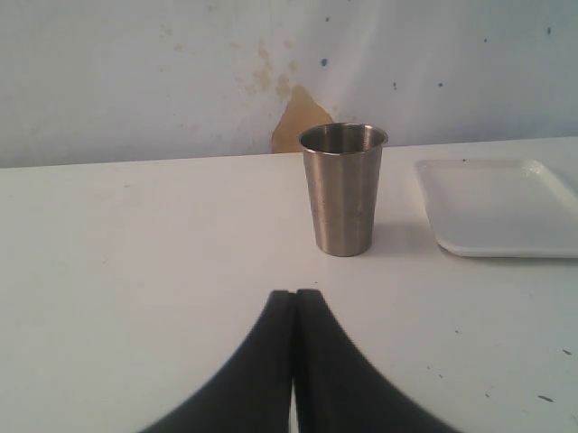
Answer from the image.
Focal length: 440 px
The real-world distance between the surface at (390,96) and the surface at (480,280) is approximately forty centimetres.
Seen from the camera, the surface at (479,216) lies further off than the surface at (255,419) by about forty-seven centimetres.
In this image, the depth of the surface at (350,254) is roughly forty-seven centimetres.
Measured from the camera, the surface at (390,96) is seventy-four centimetres away.
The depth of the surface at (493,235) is forty-nine centimetres.
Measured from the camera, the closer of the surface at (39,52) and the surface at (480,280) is the surface at (480,280).
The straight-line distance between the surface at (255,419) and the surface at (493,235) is forty-eight centimetres.
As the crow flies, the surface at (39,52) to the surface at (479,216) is sixty-nine centimetres.
